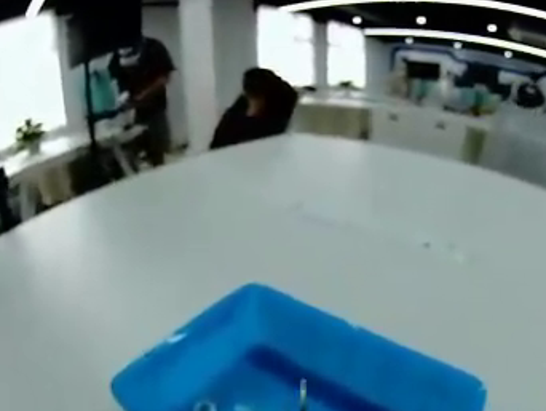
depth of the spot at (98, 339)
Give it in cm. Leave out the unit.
25.6
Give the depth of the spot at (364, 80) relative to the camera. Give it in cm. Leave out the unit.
592.9
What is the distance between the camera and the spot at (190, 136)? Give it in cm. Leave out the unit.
450.8
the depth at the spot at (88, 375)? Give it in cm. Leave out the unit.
21.7
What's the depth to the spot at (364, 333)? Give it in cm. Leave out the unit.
17.6
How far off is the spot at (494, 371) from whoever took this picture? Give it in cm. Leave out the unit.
19.4
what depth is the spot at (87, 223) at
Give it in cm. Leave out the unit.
52.8
